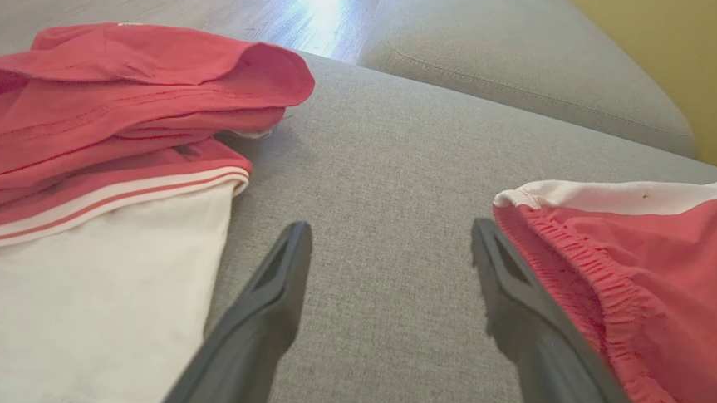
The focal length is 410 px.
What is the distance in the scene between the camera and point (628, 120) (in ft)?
1.938

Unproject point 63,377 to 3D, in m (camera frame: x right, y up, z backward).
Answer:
(-0.108, -0.065, -0.153)

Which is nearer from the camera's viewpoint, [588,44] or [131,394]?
[131,394]

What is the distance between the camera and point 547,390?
63 millimetres

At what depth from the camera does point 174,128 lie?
0.215 metres

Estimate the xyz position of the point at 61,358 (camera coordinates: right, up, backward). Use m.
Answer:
(-0.112, -0.059, -0.158)

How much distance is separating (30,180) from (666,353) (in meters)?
0.296

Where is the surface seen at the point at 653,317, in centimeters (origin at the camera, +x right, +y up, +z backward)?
(12.6, -5.0, -16.3)

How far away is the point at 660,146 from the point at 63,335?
0.760 m

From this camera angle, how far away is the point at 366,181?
263mm

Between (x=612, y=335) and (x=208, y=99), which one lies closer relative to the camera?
(x=612, y=335)

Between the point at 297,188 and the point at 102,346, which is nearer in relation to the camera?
the point at 102,346

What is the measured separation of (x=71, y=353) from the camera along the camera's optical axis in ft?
0.523

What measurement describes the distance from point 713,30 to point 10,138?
97.7 centimetres

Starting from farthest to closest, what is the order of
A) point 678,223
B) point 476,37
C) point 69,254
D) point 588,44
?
1. point 588,44
2. point 476,37
3. point 678,223
4. point 69,254

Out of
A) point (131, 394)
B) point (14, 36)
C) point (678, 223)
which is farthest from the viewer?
point (14, 36)

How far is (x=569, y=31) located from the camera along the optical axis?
0.780m

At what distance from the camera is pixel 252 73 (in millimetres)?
253

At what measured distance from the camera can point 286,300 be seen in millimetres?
84

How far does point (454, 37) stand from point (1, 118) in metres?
0.569

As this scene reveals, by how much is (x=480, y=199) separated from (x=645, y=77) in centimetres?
69.3

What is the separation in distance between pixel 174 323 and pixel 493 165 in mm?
236

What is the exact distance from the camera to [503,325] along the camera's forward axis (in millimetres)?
79
